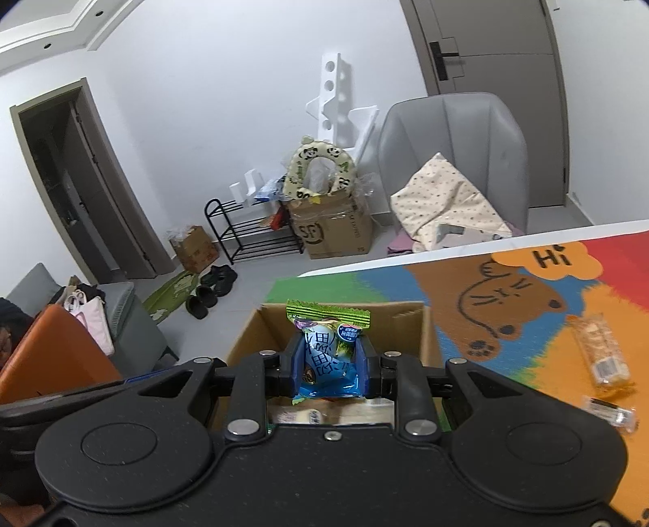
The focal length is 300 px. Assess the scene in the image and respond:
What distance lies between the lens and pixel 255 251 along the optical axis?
87.79 inches

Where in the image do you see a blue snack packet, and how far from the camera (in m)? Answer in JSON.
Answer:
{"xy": [328, 357], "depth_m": 0.132}

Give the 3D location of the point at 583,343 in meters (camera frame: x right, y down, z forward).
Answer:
(0.254, 0.077, 0.222)

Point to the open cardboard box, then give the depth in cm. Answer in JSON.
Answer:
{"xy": [405, 314], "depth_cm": 22.3}

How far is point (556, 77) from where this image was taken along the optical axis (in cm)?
110.5

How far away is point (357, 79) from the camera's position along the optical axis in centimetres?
145.6

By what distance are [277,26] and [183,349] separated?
6.420 feet

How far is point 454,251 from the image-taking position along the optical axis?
1.367ft

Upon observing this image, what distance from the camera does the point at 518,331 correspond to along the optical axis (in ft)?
0.89

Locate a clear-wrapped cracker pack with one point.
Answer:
(600,352)

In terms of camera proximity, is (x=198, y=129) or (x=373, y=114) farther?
(x=198, y=129)

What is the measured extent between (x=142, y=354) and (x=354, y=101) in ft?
5.81

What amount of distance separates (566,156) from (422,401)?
2.04 m

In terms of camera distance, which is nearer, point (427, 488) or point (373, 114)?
point (427, 488)

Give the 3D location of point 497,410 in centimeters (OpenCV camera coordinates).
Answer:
(3.9, 3.4, 5.8)

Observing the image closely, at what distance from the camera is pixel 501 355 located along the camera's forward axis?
257 mm

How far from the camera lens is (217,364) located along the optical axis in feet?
0.30

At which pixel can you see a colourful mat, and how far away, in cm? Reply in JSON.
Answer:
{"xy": [547, 324], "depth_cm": 26.2}

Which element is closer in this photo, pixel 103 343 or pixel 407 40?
pixel 103 343

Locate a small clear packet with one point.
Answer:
(609, 413)

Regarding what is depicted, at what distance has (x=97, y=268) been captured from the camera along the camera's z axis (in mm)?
2725

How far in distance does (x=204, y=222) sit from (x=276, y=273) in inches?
33.82
